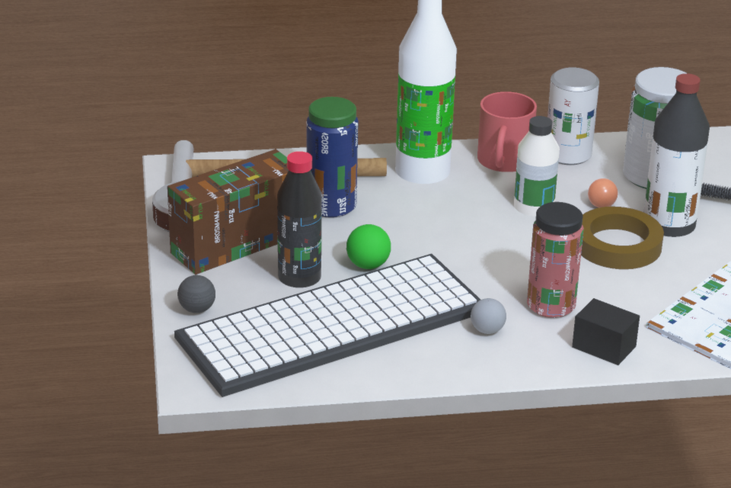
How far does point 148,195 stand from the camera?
2.409 m

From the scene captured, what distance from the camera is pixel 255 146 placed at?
3882 mm

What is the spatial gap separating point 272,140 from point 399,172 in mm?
1468

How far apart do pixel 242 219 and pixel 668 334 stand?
546 mm

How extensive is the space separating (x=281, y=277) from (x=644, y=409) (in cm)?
110.2

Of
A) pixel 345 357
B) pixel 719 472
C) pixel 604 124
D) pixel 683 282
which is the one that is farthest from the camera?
pixel 604 124

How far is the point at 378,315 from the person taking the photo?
2157mm

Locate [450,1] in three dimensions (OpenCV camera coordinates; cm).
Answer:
(21.3, -60.9, 451.1)

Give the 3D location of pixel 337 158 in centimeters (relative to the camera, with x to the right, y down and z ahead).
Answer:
(-3.6, -11.0, 231.7)

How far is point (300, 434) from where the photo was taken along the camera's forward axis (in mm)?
3060

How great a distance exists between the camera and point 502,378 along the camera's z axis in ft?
6.839

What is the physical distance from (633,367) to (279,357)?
1.363 feet

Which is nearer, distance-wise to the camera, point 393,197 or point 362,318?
point 362,318

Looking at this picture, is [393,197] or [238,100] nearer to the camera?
[393,197]

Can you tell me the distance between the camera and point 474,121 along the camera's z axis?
3991mm

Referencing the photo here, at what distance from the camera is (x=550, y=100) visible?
2.466 metres

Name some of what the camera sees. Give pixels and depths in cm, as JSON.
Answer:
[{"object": "bottle", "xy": [678, 160], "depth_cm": 228.5}]

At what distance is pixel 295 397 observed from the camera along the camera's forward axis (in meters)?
2.047
